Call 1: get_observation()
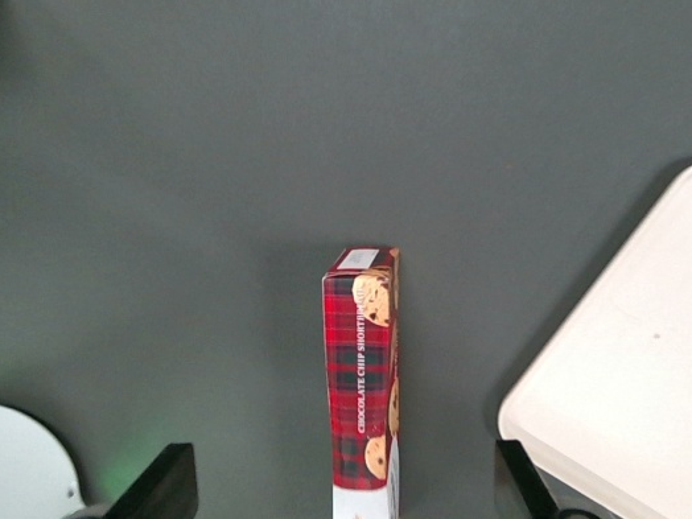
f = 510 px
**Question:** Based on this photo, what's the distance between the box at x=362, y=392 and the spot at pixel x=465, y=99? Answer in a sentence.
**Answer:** In the real scene, the box at x=362, y=392 and the spot at pixel x=465, y=99 are separated by 21.8 cm, point to point.

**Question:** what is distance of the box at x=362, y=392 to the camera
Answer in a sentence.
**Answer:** From the look of it, the box at x=362, y=392 is 30.3 cm from the camera.

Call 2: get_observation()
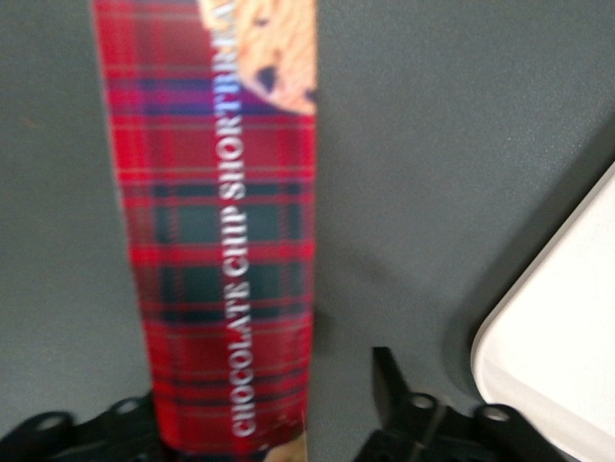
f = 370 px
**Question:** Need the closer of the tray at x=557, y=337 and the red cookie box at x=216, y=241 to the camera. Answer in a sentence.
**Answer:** Between the tray at x=557, y=337 and the red cookie box at x=216, y=241, the one more in the foreground is the red cookie box.

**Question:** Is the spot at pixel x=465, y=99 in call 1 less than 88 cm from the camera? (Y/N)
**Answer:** Y.

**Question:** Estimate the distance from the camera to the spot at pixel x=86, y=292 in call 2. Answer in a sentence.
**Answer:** Relative to the camera, the spot at pixel x=86, y=292 in call 2 sits at a depth of 16.8 cm.

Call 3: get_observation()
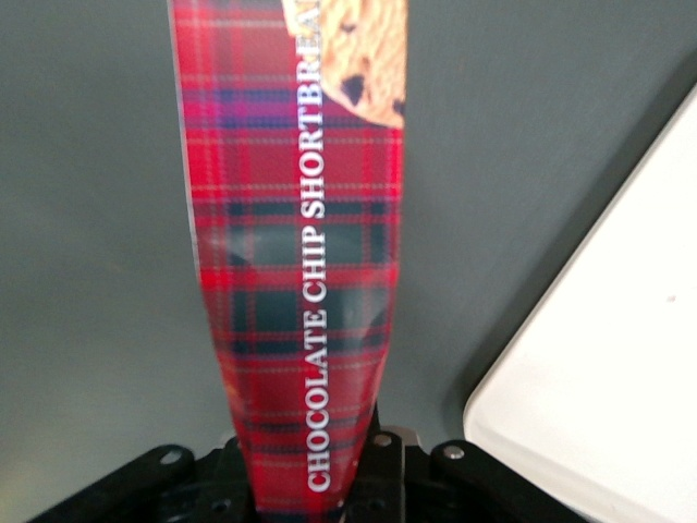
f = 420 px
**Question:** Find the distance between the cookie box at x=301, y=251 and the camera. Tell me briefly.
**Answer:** The cookie box at x=301, y=251 sits 6.9 cm from the camera.

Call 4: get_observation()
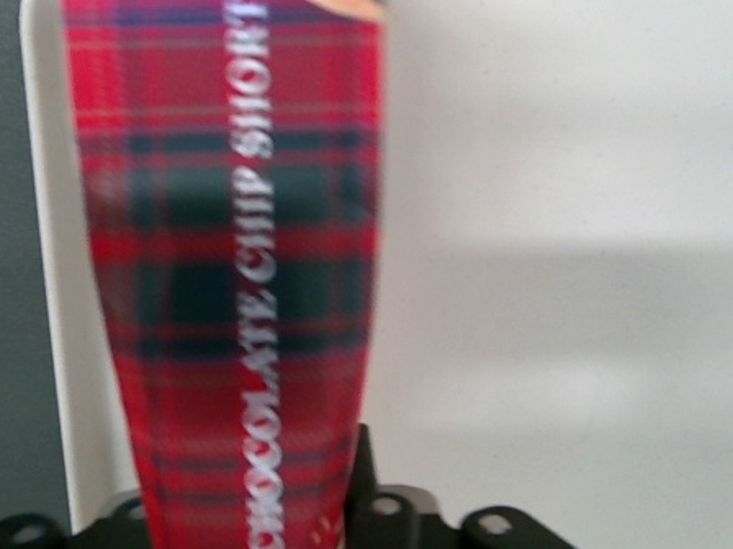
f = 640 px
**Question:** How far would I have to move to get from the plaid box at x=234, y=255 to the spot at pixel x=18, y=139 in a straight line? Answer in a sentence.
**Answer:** The distance of the plaid box at x=234, y=255 from the spot at pixel x=18, y=139 is about 12.2 cm.

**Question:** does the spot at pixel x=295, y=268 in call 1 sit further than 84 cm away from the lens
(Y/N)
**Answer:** N.

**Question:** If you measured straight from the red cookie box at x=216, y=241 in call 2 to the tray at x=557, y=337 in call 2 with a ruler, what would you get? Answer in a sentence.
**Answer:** The tray at x=557, y=337 in call 2 lies at a distance from the red cookie box at x=216, y=241 in call 2 of about 17.4 cm.

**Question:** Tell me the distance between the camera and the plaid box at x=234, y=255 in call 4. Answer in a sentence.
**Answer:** Looking through the camera, the plaid box at x=234, y=255 in call 4 is about 6.9 cm away.

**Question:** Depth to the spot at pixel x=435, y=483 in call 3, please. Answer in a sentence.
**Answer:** The spot at pixel x=435, y=483 in call 3 appears at a camera distance of 10.4 cm.

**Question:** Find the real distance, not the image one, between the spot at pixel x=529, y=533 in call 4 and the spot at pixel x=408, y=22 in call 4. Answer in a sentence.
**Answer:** The 3D distance between the spot at pixel x=529, y=533 in call 4 and the spot at pixel x=408, y=22 in call 4 comes to 11.9 cm.

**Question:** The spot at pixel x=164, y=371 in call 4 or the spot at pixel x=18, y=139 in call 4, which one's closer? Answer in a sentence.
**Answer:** From the camera's viewpoint, the closer of the spot at pixel x=18, y=139 in call 4 and the spot at pixel x=164, y=371 in call 4 is the spot at pixel x=164, y=371 in call 4.

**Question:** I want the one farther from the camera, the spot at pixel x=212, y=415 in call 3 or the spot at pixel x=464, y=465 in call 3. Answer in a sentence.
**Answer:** Measured from the camera, the farther of the spot at pixel x=212, y=415 in call 3 and the spot at pixel x=464, y=465 in call 3 is the spot at pixel x=212, y=415 in call 3.

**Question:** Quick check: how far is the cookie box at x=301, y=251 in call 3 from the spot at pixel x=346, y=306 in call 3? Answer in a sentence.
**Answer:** The straight-line distance between the cookie box at x=301, y=251 in call 3 and the spot at pixel x=346, y=306 in call 3 is 1.2 cm.

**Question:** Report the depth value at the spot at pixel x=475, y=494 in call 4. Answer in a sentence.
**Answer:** Measured from the camera, the spot at pixel x=475, y=494 in call 4 is 19.3 cm away.

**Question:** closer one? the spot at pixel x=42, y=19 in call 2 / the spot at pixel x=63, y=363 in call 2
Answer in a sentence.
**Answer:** Of the spot at pixel x=42, y=19 in call 2 and the spot at pixel x=63, y=363 in call 2, the camera is closer to the spot at pixel x=42, y=19 in call 2.

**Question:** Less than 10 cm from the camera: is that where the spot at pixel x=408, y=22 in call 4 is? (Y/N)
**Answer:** N.

